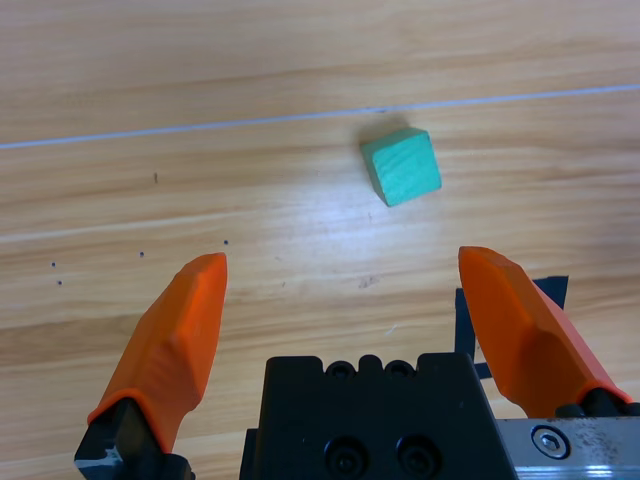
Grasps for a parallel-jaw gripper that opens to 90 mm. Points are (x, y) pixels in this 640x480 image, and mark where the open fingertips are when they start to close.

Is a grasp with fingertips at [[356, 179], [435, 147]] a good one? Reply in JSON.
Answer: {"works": true}

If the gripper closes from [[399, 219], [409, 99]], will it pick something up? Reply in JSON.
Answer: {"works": true}

